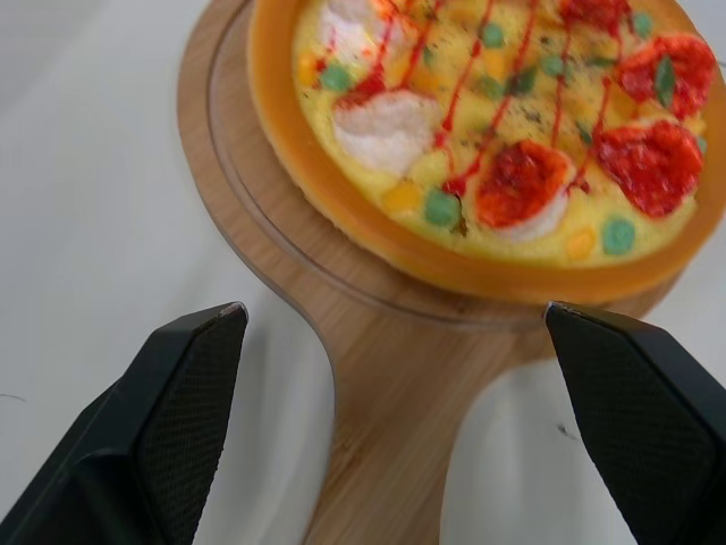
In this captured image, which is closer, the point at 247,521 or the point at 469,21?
the point at 247,521

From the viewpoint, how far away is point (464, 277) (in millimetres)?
120

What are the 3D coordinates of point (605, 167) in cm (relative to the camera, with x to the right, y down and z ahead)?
(7.5, -3.4, 13.6)

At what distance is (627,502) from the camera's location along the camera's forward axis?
2.85 inches

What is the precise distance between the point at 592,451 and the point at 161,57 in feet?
0.572

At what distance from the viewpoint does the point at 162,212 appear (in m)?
0.133

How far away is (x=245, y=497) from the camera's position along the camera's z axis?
108 mm

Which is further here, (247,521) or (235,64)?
(235,64)

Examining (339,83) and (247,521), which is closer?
(247,521)

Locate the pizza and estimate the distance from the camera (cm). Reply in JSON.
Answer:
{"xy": [499, 135], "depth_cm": 13.5}

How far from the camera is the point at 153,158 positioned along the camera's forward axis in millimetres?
140

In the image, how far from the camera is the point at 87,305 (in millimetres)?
121

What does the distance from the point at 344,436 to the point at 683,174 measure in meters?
0.131

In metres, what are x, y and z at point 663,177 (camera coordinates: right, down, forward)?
(0.094, -0.031, 0.137)

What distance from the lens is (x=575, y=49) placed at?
0.507 ft

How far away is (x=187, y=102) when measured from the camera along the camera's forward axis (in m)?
0.148

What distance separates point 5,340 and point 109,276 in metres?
0.029

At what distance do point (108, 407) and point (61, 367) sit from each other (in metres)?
0.070
